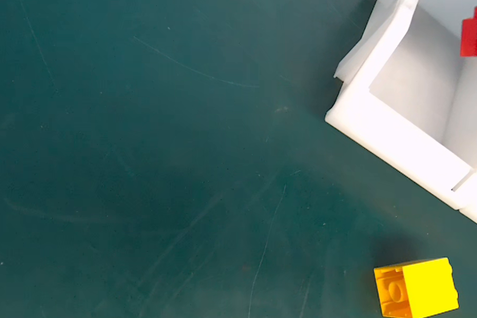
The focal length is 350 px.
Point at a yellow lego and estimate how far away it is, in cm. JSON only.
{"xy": [415, 286], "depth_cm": 22.5}
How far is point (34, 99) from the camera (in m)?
0.197
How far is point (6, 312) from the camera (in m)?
0.173
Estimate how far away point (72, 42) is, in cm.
21.1
